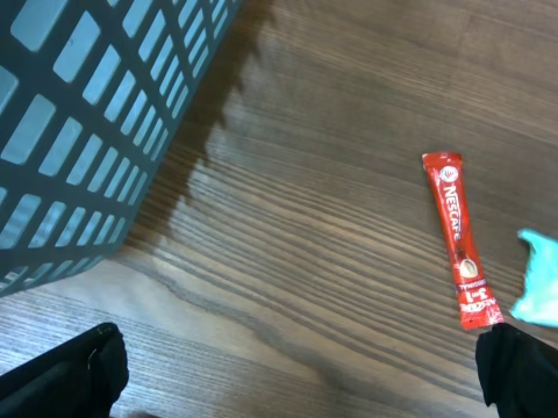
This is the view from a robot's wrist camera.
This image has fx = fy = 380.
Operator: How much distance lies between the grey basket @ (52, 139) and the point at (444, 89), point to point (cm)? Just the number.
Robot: 31.4
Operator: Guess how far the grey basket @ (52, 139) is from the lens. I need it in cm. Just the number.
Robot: 16.6
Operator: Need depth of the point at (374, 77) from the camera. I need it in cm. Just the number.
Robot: 34.2
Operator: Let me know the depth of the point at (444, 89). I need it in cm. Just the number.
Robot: 33.9
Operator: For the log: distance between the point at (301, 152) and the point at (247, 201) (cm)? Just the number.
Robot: 6.4
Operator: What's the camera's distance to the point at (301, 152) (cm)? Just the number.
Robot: 33.3
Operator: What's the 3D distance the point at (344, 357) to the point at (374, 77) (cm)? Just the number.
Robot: 24.9
